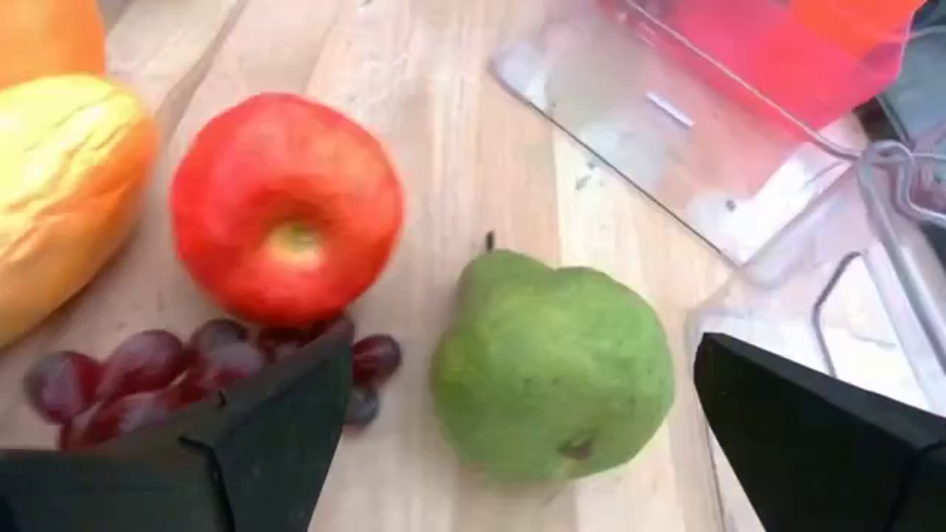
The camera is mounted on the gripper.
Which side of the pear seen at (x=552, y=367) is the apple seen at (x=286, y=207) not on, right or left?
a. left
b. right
b
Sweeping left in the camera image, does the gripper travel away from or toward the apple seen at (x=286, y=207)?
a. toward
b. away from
a
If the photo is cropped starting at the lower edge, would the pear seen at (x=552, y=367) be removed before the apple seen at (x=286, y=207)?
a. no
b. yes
b
